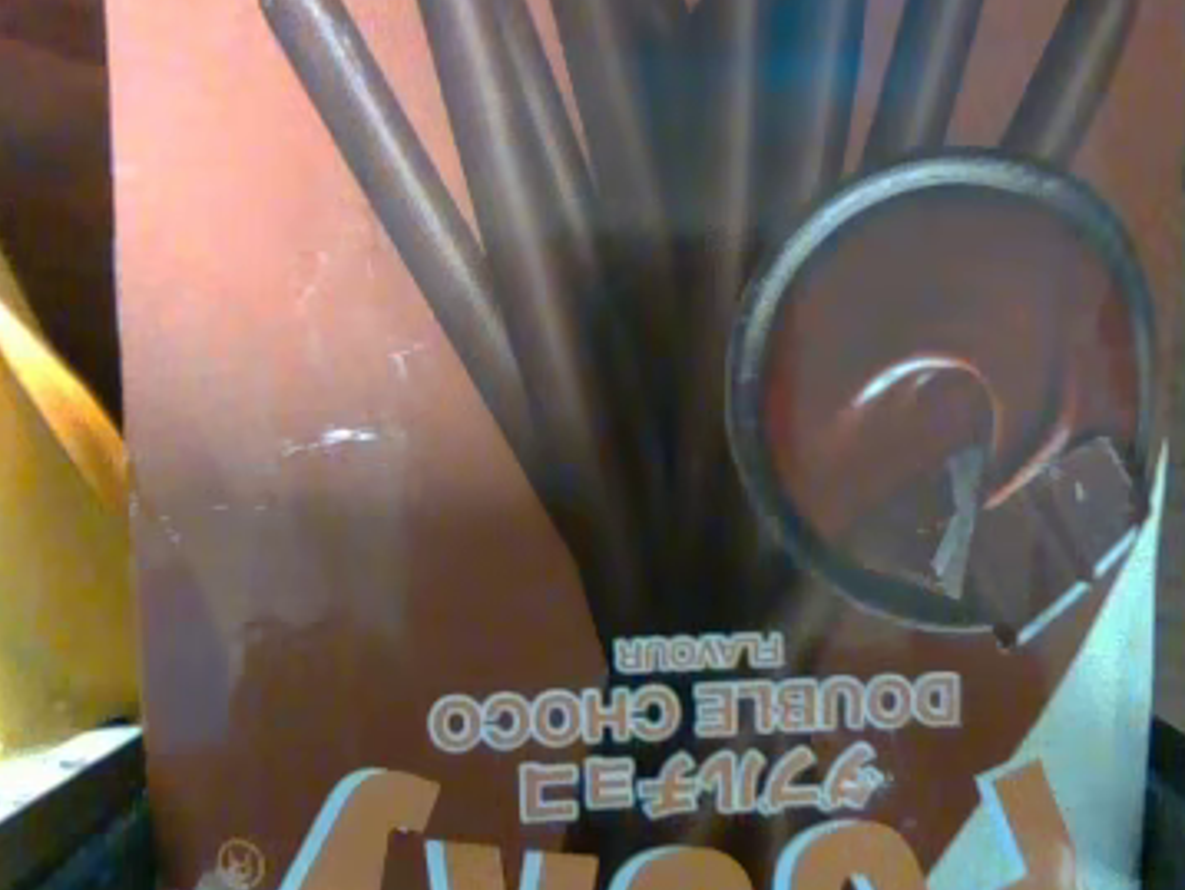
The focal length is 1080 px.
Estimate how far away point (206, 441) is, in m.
0.069
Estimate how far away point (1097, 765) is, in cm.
7.4
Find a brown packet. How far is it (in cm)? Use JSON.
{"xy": [647, 90], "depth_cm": 7.0}
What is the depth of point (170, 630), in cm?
6.9
